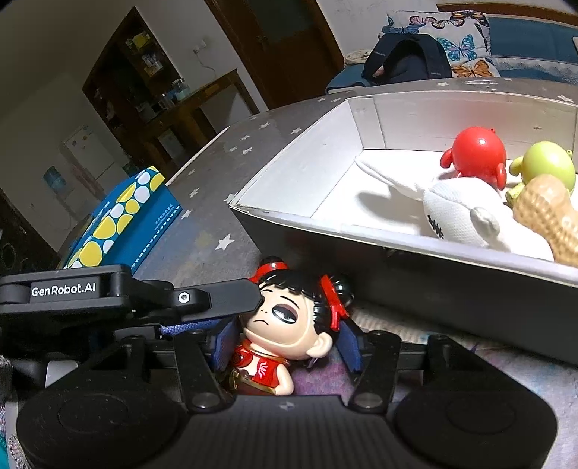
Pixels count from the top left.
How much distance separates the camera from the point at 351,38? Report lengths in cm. approximately 159.2 centimeters
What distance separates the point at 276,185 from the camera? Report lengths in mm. approximately 230 millimeters
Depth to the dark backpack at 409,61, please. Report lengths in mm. approximately 977 millimeters
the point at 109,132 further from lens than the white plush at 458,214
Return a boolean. true
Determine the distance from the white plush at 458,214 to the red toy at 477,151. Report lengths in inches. approximately 3.1 inches
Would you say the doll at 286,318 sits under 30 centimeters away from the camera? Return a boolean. true
